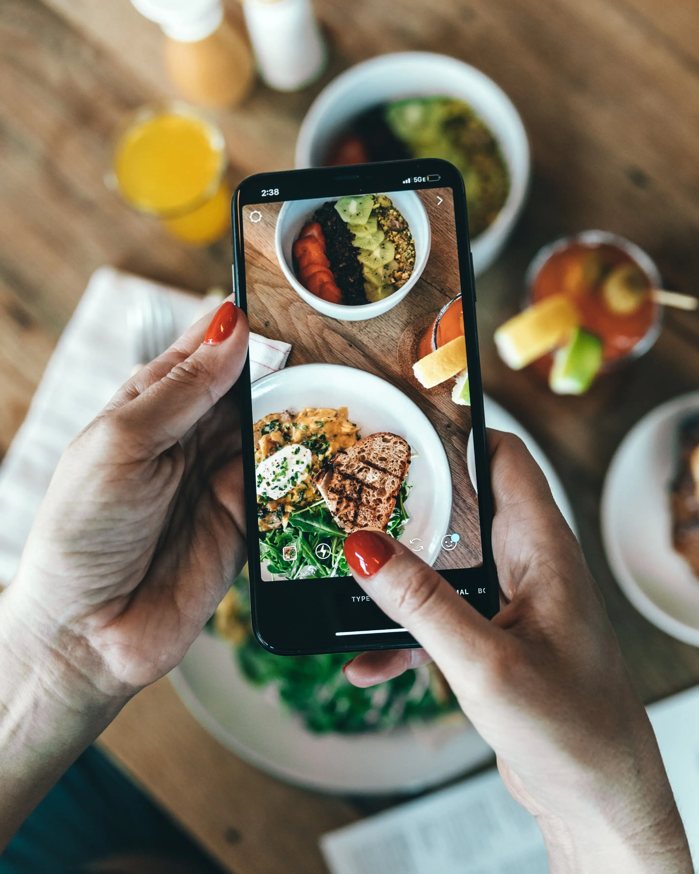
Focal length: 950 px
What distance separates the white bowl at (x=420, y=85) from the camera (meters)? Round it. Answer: 0.63
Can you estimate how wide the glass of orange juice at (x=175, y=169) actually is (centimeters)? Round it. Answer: 8
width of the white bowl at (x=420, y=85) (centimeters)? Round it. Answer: 14
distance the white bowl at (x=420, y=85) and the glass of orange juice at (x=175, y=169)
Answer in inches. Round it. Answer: 7
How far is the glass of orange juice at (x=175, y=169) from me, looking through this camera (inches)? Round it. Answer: 27
